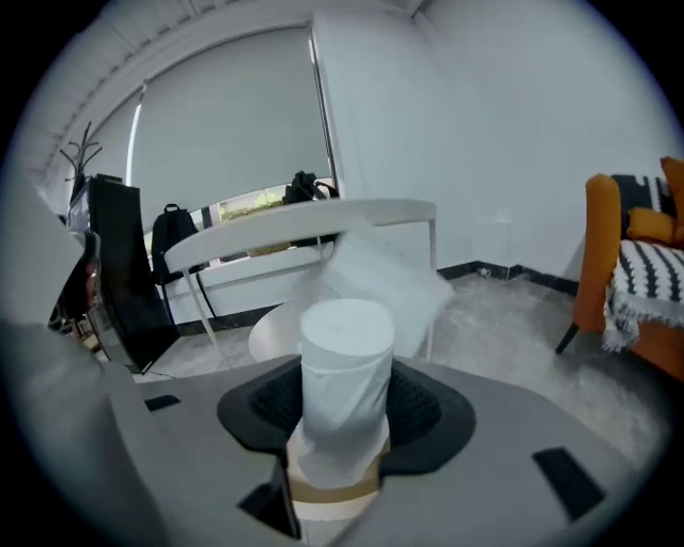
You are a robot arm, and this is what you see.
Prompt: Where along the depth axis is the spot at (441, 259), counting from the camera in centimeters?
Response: Approximately 100.5 cm.

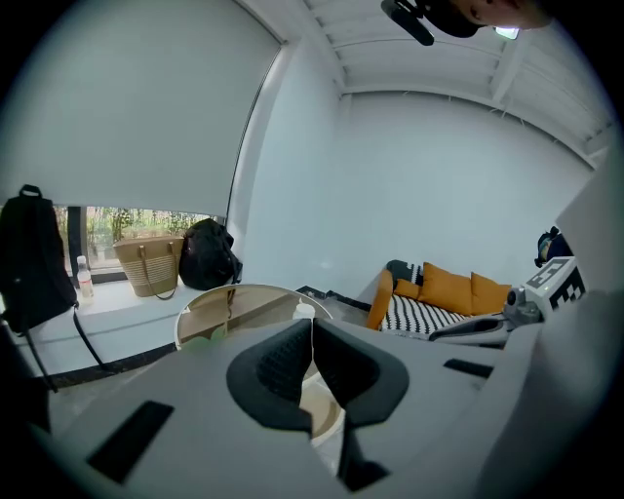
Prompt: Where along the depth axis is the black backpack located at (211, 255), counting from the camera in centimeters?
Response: Approximately 63.0 cm.

